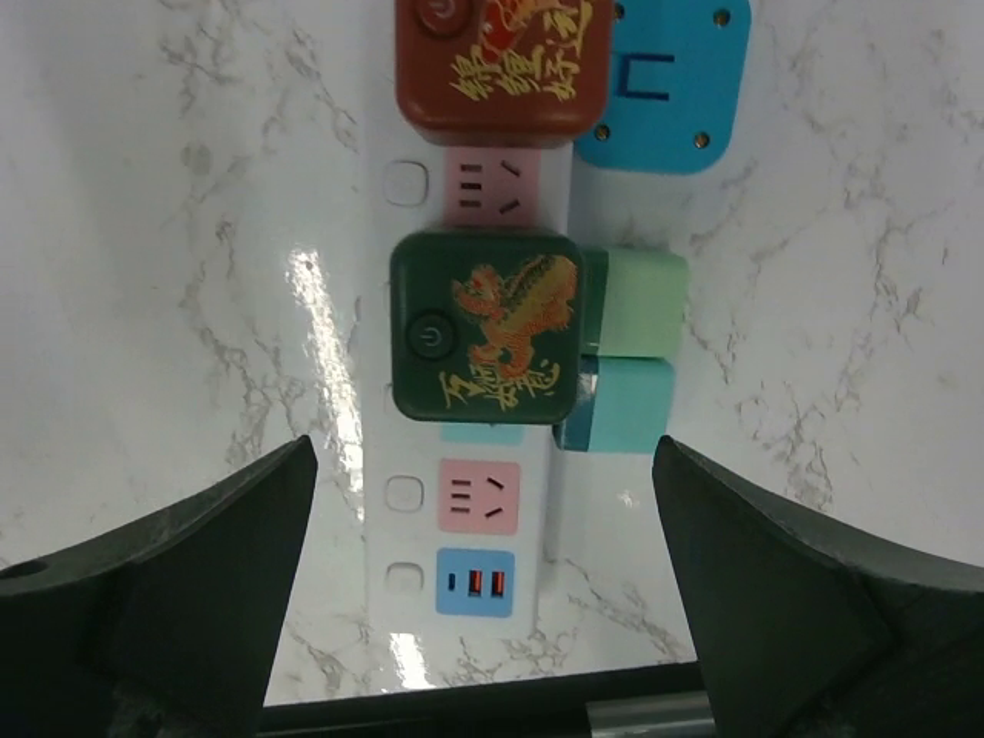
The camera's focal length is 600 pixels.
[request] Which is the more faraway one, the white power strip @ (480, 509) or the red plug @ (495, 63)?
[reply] The white power strip, by depth.
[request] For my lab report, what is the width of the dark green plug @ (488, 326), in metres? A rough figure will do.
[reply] Somewhere near 0.05 m.
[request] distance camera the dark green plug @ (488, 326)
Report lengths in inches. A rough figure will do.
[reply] I'd estimate 7 in.
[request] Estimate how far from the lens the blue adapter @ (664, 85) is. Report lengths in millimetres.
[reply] Roughly 212 mm from the viewpoint.
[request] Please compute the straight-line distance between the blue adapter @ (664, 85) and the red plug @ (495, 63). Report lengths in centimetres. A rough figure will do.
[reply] 9 cm or so.
